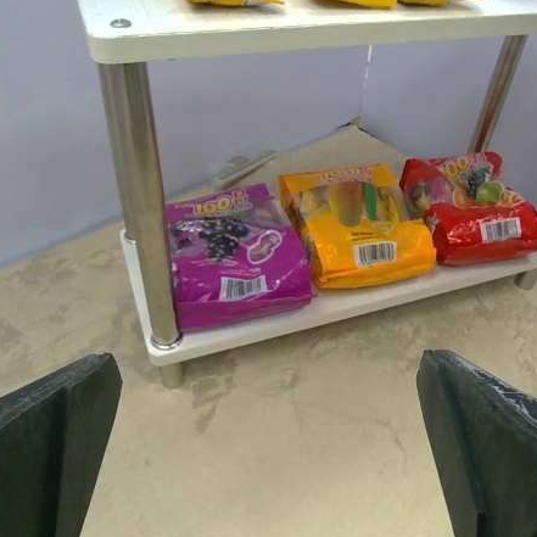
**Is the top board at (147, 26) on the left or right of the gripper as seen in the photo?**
Left.

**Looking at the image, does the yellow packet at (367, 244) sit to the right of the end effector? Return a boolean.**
True

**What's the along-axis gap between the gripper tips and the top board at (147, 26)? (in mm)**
Looks like 231 mm.

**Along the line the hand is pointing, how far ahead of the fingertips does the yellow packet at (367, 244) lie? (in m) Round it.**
0.29 m in the pointing direction.

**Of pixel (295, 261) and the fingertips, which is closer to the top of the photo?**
Pixel (295, 261) is nearer the top of the photo than the fingertips.

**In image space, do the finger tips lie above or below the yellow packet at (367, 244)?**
In the photo, the finger tips are below the yellow packet at (367, 244).

